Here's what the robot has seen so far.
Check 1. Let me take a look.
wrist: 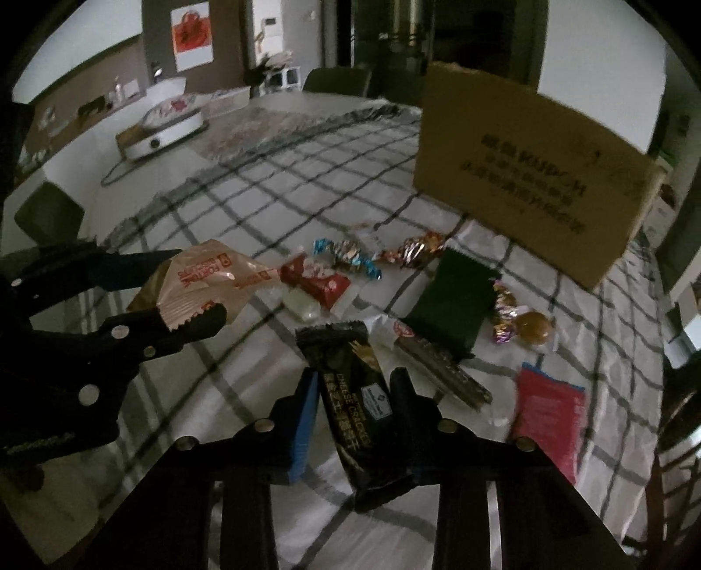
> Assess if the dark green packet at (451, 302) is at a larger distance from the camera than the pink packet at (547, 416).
Yes
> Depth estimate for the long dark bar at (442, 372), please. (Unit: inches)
5.5in
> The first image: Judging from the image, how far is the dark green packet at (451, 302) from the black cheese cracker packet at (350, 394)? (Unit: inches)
4.0in
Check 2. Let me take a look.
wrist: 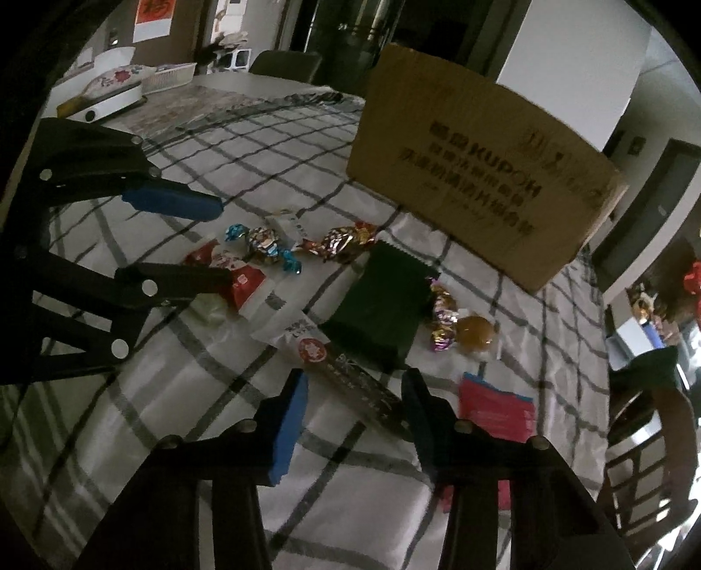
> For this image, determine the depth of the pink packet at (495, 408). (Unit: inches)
5.0in
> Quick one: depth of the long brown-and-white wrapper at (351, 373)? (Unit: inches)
4.8in
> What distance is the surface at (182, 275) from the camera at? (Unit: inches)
3.8in
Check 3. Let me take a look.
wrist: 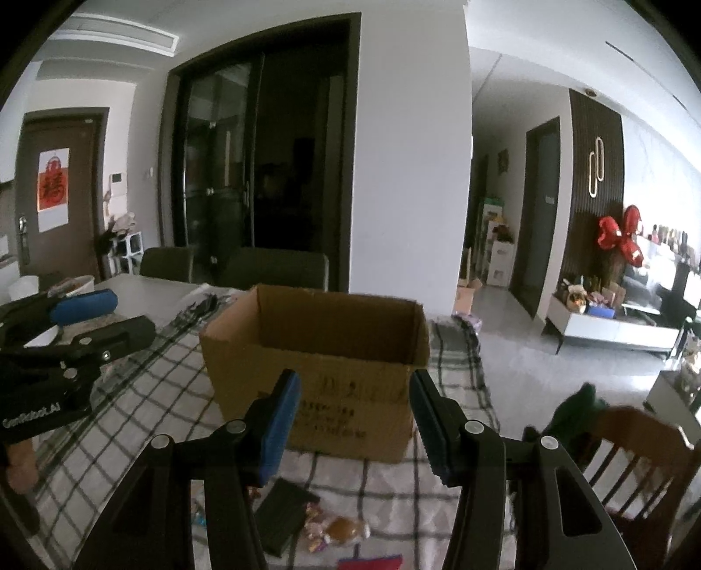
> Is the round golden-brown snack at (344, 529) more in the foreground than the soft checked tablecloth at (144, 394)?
Yes
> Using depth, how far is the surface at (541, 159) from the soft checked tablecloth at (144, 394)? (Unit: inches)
137.2in
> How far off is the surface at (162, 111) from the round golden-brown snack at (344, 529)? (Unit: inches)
97.0in
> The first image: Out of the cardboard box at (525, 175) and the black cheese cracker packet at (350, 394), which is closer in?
The black cheese cracker packet
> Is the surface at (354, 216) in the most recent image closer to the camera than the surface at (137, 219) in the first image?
No
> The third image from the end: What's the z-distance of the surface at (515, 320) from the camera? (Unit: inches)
6.5in
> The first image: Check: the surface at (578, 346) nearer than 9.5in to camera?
Yes
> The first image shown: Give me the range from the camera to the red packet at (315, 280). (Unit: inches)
6.8in
